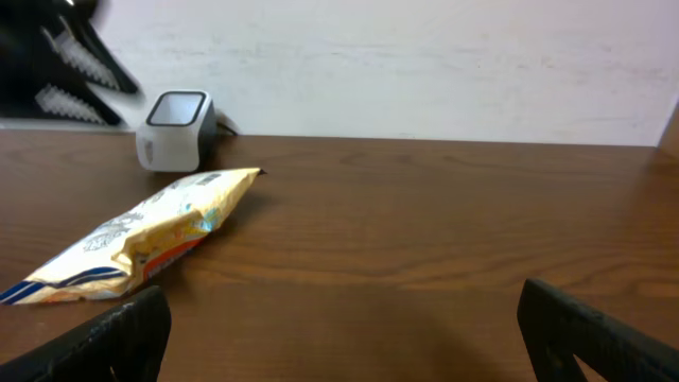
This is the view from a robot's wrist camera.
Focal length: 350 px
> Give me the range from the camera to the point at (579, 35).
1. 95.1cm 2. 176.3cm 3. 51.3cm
3. 51.3cm
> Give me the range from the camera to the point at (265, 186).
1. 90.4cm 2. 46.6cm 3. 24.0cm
2. 46.6cm
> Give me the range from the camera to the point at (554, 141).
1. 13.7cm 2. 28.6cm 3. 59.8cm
3. 59.8cm
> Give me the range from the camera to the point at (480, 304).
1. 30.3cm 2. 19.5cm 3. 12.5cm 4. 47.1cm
1. 30.3cm
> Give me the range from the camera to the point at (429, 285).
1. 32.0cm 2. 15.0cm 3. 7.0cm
1. 32.0cm
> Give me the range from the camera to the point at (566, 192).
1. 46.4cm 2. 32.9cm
1. 46.4cm
